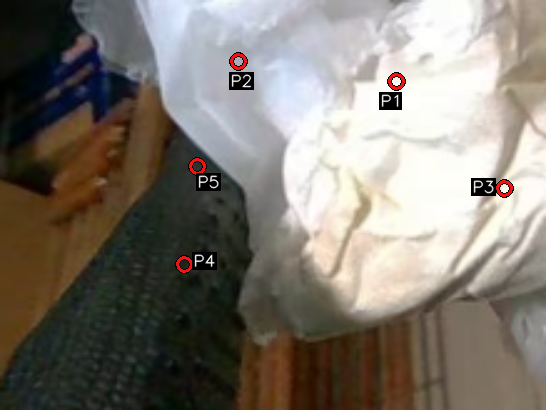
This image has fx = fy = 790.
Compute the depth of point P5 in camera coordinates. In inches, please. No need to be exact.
3 inches
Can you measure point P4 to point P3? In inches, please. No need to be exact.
1 inch
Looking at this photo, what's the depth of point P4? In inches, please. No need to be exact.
3 inches
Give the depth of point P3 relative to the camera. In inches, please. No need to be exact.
3 inches
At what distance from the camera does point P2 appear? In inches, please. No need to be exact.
3 inches
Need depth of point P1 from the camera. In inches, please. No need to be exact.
3 inches
